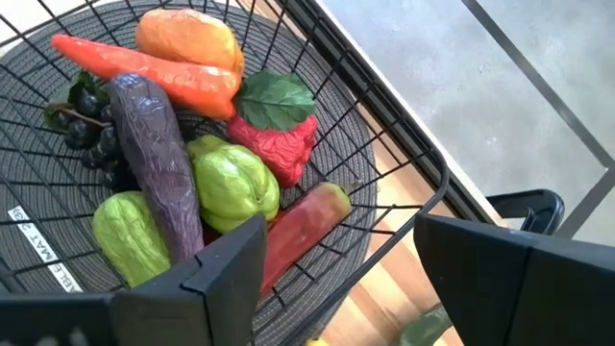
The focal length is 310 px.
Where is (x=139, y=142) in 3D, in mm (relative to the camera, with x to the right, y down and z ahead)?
(-116, -21, 207)

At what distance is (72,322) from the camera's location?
1.37 inches

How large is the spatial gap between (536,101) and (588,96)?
35.9 cm

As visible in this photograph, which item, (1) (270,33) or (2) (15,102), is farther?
(1) (270,33)

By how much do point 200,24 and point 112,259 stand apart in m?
0.190

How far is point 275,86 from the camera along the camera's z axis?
0.802 ft

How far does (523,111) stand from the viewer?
1507 millimetres

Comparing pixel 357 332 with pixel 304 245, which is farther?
pixel 357 332

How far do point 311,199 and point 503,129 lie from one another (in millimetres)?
1517

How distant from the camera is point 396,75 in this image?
54.39 inches

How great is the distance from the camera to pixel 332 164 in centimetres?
31.7

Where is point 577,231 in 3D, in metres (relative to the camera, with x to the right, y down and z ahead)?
(1.237, 0.269, 1.443)

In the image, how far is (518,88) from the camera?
5.013 ft

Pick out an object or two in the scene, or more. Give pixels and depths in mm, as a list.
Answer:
- eggplant (155, 155): 207 mm
- red pepper (280, 139): 249 mm
- long red-orange pepper (145, 67): 237 mm
- orange pepper (187, 39): 251 mm

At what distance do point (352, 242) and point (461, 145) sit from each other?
4.130ft

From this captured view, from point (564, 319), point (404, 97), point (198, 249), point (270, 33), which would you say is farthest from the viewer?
point (404, 97)

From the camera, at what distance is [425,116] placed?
4.492 ft

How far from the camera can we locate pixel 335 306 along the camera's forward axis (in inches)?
11.36
